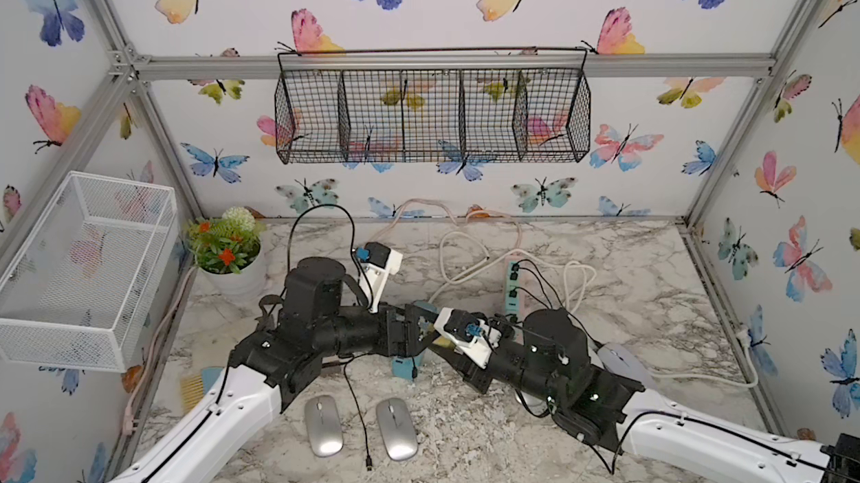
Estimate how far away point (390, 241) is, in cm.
120.4
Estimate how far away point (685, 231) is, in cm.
124.7
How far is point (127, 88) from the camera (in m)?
0.944
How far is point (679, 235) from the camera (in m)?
1.214
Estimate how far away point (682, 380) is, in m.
0.972
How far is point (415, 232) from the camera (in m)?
1.220
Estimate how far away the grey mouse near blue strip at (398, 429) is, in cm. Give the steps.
Endpoints: (390, 397), (405, 461)
Actual size ≈ 11.0 cm
Size in the image = sqrt((405 - 390)^2 + (461 - 397)^2) = 66 px
Focal length ≈ 520 px
Distance from the camera = focal length * actual size / size in the image = 520 * 11.0 / 66 = 86.7 cm
